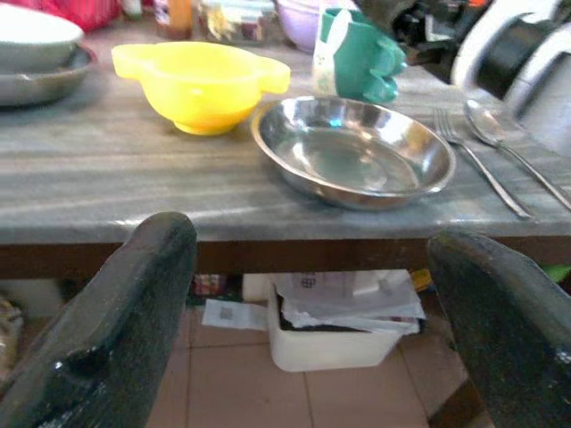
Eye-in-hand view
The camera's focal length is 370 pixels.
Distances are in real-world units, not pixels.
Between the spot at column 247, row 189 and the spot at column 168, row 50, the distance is 0.17 metres.
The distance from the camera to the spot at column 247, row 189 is 0.27 metres.
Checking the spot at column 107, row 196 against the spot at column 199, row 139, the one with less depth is the spot at column 107, row 196.
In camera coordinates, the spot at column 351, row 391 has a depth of 0.90 metres.
